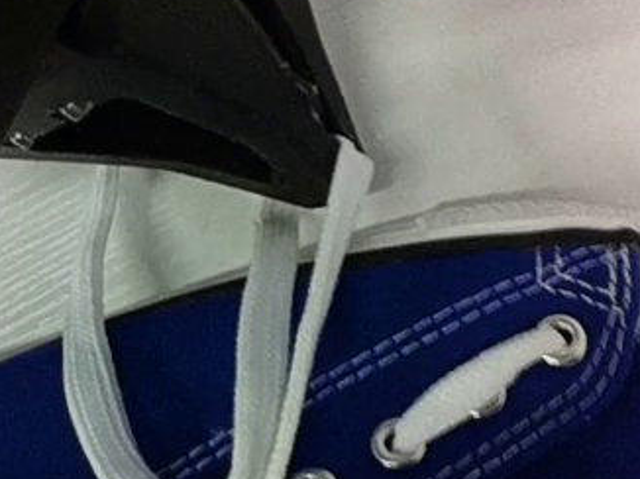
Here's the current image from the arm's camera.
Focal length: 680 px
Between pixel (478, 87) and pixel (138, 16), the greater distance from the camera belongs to pixel (478, 87).
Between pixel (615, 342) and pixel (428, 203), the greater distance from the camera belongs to pixel (428, 203).
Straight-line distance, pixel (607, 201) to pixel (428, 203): 4.5 centimeters.
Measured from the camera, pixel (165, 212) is 15.6 centimeters away.
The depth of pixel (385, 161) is 15.7 centimeters.
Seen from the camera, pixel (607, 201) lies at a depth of 15.6 centimeters.
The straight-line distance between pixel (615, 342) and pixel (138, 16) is 9.4 centimeters.
